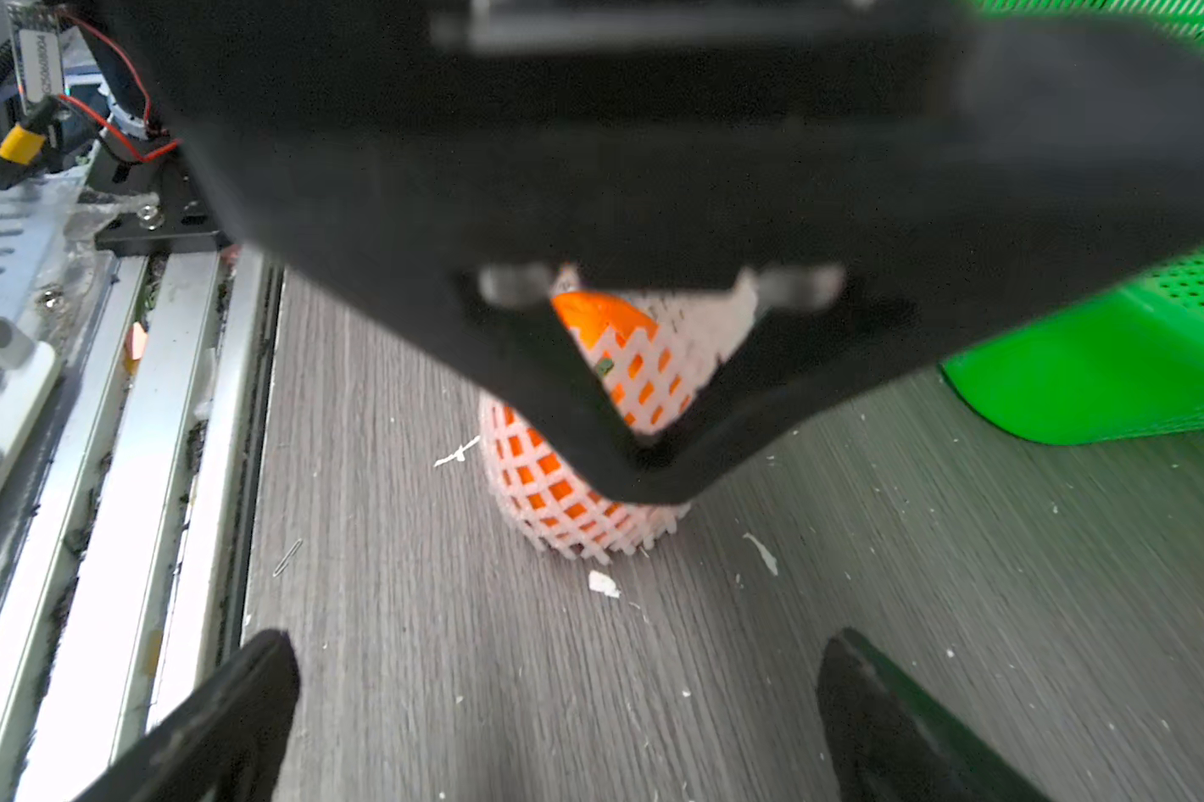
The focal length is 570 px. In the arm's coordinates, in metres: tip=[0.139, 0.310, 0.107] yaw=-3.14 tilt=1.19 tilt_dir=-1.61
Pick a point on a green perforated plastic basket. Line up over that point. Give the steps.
Green perforated plastic basket: at (1199, 348)
Where the gripper would land: (540, 745)
Gap right in the picture ≈ 0.171 m
Gap up in the picture ≈ 0.075 m
Picture right, in the arm's axes = (cos(yaw), sin(yaw)) = (cos(-3.14), sin(-3.14)) = (-1.000, -0.002)
Picture up, in the arm's axes = (-sin(yaw), cos(yaw)) = (0.002, -1.000)
Move = gap right · picture right + gap up · picture up = 0.171 · (-1.000, -0.002) + 0.075 · (0.002, -1.000) = (-0.171, -0.075) m
Target = tip + move = (0.139, 0.310) + (-0.171, -0.075) = (-0.032, 0.235) m
Length of the move = √((-0.171)² + (-0.075)²) = 0.187 m
Lined up already (within 0.02 m)? 0.187 ≥ 0.02, so no
